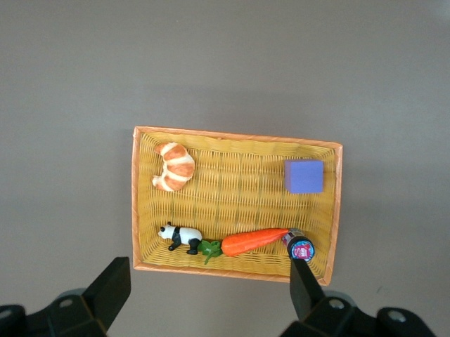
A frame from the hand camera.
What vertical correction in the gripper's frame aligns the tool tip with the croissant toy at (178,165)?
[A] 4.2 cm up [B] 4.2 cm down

[A] 4.2 cm up

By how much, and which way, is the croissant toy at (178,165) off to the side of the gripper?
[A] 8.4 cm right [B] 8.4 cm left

[B] 8.4 cm left

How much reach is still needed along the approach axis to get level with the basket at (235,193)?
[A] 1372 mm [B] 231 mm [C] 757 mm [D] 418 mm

[D] 418 mm

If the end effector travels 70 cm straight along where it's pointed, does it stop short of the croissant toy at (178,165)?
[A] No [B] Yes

[A] No

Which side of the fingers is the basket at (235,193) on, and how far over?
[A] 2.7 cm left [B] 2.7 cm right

[B] 2.7 cm right

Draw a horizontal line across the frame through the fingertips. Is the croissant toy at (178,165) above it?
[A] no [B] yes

[B] yes

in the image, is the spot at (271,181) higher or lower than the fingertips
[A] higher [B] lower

[A] higher

